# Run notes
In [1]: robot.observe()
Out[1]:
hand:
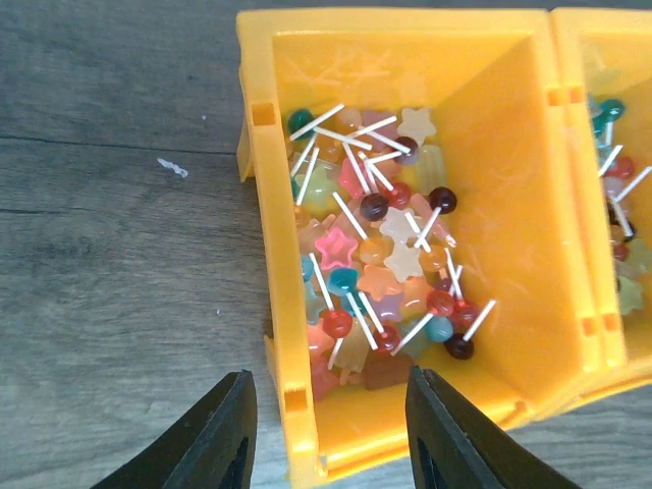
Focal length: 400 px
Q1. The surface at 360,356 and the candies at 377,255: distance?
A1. 52 mm.

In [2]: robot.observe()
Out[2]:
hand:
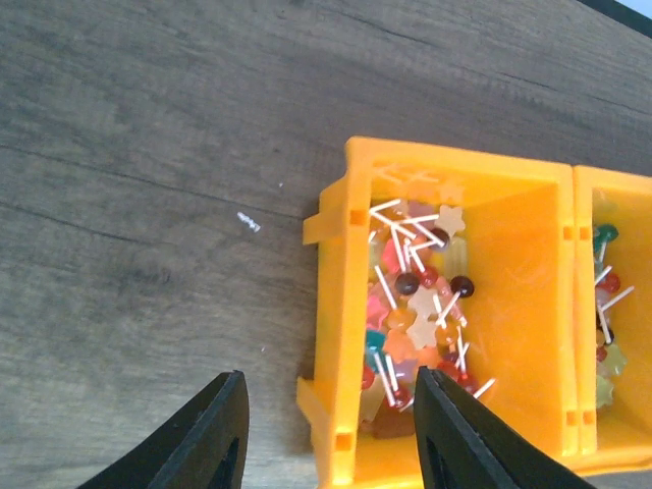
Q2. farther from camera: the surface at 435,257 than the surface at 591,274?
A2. Yes.

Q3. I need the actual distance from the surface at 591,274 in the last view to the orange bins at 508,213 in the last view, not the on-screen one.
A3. 53 mm.

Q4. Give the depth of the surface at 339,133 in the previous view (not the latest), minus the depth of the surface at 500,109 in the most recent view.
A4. -87 mm.

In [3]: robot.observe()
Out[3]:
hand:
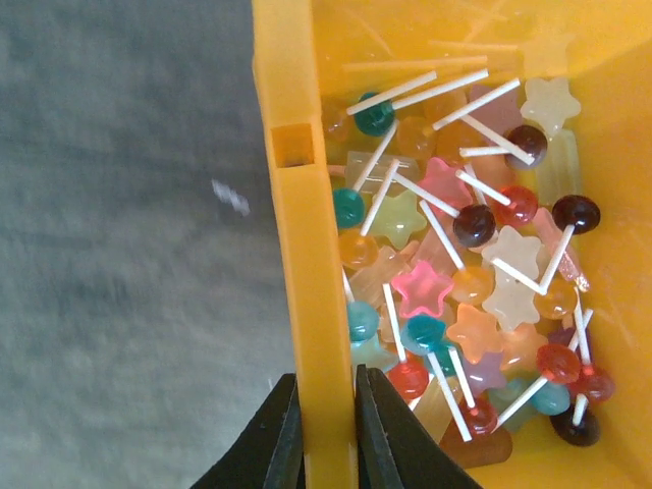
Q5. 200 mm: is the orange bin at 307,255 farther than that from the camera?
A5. No.

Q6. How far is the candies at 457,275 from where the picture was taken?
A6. 145 mm.

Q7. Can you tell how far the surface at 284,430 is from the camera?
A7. 64 mm.

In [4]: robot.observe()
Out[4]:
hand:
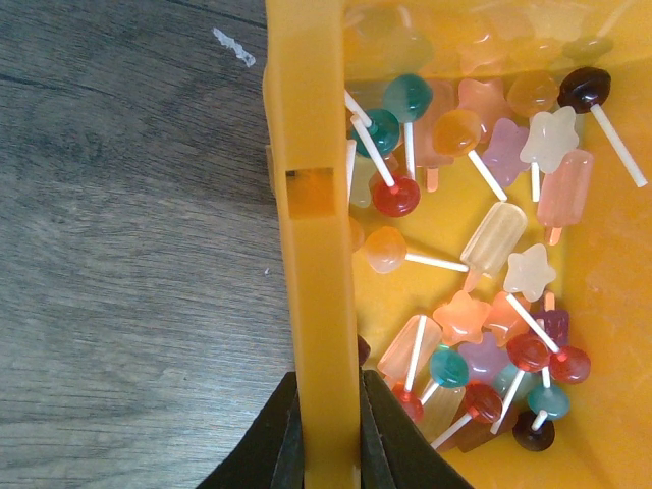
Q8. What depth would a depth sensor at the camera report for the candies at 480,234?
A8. 139 mm.

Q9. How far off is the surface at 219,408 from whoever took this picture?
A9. 149 mm.

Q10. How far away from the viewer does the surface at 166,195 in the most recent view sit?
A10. 129 mm.

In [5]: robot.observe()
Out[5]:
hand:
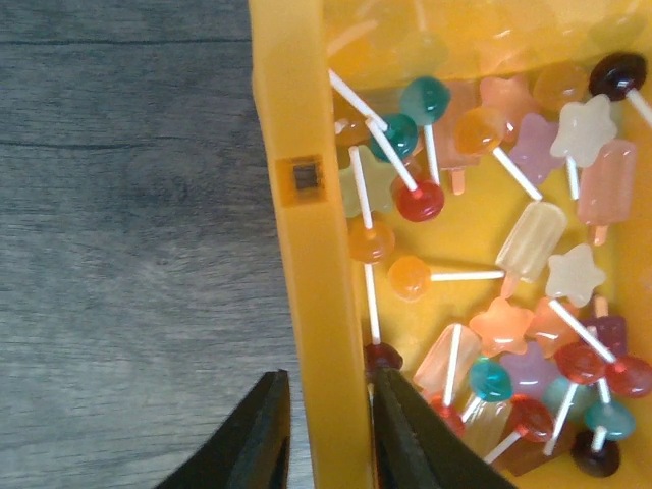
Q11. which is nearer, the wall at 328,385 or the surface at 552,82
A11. The wall at 328,385.

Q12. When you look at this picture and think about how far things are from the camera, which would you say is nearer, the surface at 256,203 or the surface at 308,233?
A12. The surface at 308,233.

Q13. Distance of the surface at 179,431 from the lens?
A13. 148 mm.

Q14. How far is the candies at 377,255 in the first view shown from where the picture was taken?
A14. 202 mm.

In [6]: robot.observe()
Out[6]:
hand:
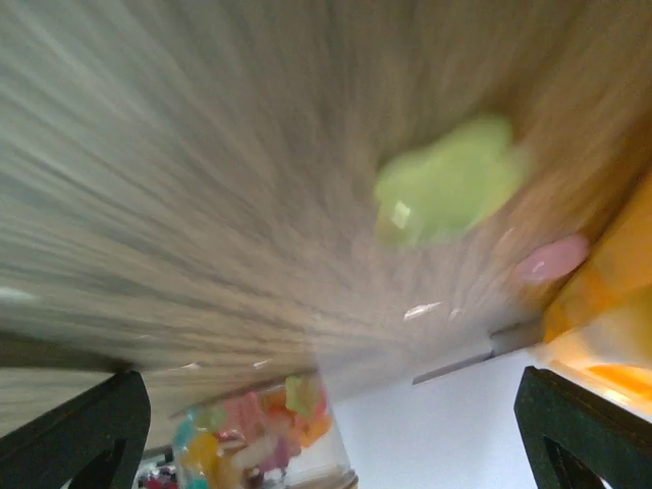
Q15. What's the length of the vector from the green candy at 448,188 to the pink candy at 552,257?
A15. 84 mm.

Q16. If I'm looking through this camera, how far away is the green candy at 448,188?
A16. 59 mm.

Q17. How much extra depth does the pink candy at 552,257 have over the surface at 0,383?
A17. 49 mm.

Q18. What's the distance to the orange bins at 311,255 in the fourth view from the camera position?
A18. 61 mm.

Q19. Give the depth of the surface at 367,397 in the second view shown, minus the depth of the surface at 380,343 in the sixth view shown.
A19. 45 mm.

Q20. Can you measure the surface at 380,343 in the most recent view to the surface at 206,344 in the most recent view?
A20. 107 mm.

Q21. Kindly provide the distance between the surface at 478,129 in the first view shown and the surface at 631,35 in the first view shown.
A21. 69 mm.

